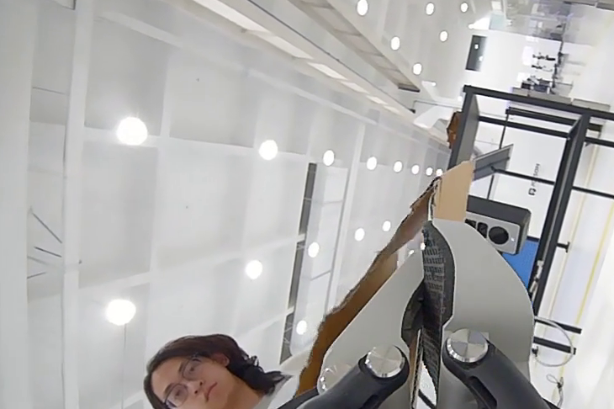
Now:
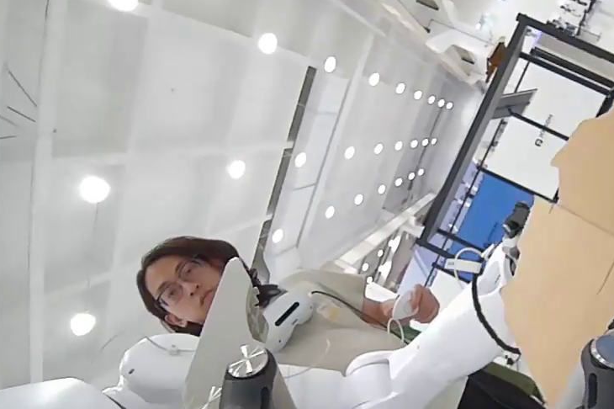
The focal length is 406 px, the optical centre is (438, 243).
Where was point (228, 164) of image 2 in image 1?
[245, 266]
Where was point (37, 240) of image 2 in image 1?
[70, 368]
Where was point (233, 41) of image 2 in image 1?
[237, 154]
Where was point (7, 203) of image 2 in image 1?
[40, 336]
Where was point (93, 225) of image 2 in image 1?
[123, 347]
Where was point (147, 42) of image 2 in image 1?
[158, 169]
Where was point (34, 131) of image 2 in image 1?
[60, 266]
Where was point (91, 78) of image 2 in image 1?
[110, 209]
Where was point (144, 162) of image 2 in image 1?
[165, 278]
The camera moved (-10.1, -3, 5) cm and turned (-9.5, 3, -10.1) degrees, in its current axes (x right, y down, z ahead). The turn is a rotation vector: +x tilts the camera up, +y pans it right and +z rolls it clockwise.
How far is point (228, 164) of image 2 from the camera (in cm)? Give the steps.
Same point in image 1: (245, 266)
Lens distortion: small
Without the rotation = (245, 266) rotated by (9.5, -3, 10.1) degrees = (221, 161)
Parallax in x = 221 - 228 = -7 px, too small to triangulate
Depth by eye: about 420.7 cm
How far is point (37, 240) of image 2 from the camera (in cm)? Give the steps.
Same point in image 1: (70, 368)
Lens distortion: too large to triangulate
Depth by eye: about 291.6 cm
